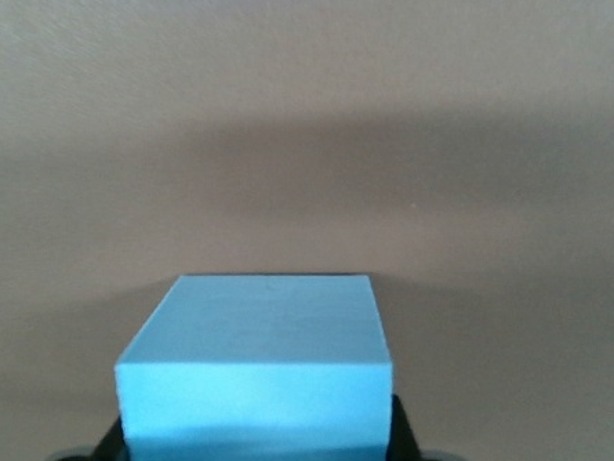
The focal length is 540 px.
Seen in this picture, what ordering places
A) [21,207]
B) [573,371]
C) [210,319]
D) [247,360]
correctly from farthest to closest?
[573,371] > [21,207] > [210,319] > [247,360]

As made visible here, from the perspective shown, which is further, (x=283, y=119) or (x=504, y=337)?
(x=504, y=337)

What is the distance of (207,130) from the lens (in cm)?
15.9

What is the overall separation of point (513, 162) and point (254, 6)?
9.1 centimetres

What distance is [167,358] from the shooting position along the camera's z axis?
0.120 meters

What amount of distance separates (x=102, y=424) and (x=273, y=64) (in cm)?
13.3

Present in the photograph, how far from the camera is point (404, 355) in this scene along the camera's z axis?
0.181 metres

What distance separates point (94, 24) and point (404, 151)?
0.319 ft

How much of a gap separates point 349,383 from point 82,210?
0.098m

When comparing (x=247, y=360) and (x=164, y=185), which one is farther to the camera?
(x=164, y=185)

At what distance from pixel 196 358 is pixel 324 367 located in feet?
0.095

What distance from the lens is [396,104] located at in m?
0.159

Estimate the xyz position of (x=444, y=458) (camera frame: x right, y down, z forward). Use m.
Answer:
(0.030, 0.050, 0.117)

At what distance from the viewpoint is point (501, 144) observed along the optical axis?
0.164 meters

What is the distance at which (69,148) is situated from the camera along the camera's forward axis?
158mm

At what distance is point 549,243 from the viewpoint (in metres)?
0.173

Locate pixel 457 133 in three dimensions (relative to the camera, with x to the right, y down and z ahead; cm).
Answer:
(4.6, -3.0, 16.2)

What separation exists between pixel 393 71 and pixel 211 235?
74 millimetres

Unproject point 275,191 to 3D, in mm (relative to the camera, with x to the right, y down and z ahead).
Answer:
(-10, -12, 164)

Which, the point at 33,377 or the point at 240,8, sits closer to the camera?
the point at 240,8

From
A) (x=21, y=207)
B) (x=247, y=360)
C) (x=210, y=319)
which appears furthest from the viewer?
(x=21, y=207)

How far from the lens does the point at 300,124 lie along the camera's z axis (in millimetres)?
159

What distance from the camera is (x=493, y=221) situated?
0.559 ft
